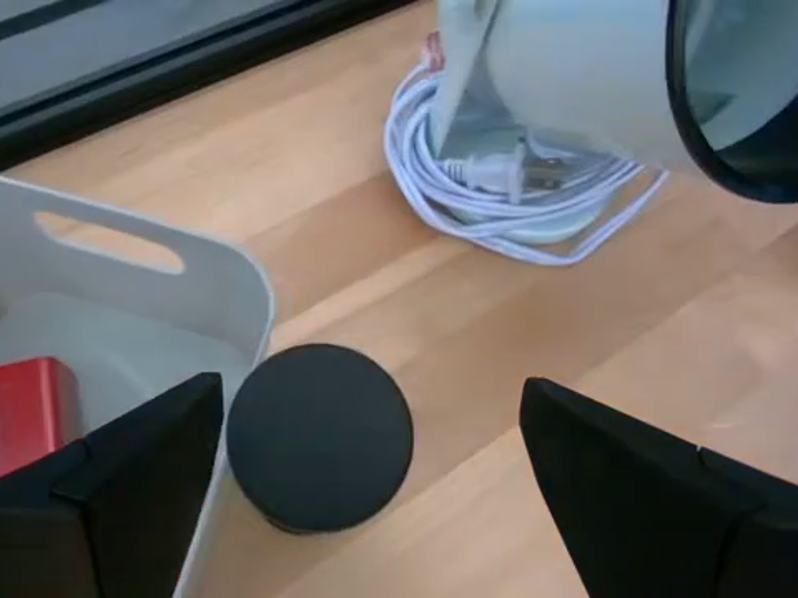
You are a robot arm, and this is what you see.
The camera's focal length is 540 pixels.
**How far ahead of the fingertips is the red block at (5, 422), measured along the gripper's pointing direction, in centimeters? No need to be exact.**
7 cm.

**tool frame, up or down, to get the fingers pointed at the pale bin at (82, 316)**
Down.

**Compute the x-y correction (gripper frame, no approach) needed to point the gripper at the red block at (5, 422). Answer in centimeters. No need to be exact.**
Left: 13 cm; down: 5 cm.

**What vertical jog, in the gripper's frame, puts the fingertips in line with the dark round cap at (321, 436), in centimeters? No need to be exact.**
Down: 2 cm.

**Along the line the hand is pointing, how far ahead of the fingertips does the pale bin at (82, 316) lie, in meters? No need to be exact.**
0.13 m.

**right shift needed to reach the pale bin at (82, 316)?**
Nope.

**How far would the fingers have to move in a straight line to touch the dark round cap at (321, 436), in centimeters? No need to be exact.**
3 cm.

